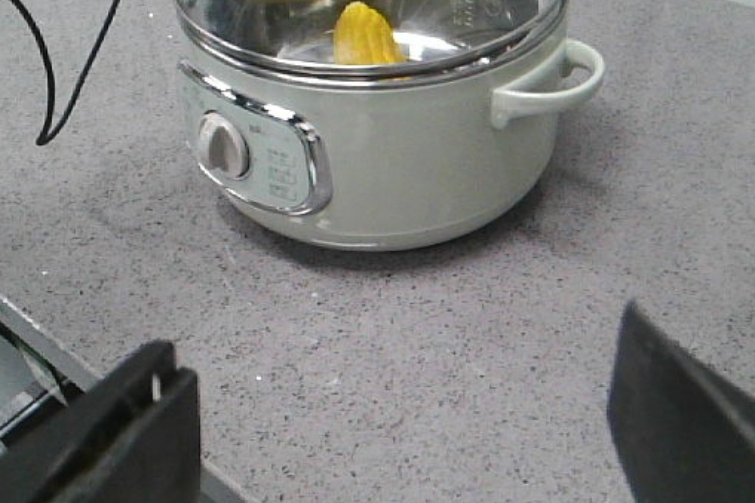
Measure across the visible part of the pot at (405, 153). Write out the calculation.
Actual span: about 23.6 cm
Edges: (183, 99), (593, 49)
Span in pixels = sqrt((593 - 183)^2 + (99 - 49)^2) = 413 px
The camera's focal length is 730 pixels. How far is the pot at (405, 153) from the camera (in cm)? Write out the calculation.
Depth = focal length * actual span / span in pixels = 730 * 23.6 / 413 = 41.7 cm
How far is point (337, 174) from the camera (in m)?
0.393
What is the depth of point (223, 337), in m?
0.414
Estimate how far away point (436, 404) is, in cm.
37.9
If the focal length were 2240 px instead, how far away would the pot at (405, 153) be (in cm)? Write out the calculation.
Depth = focal length * actual span / span in pixels = 2240 * 23.6 / 413 = 128.0 cm
